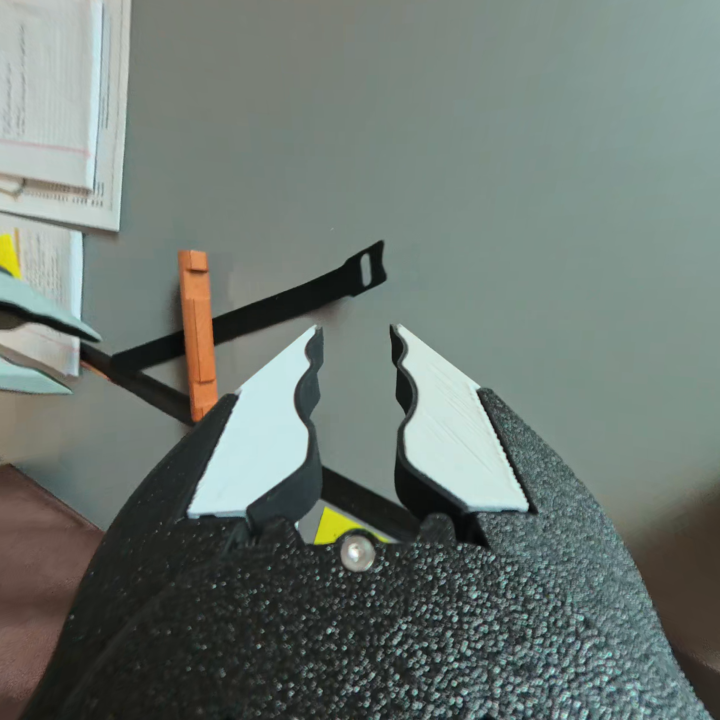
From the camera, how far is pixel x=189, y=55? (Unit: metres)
0.204 metres
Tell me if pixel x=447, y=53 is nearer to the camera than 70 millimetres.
nope
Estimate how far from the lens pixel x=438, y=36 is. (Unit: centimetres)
15.7 centimetres
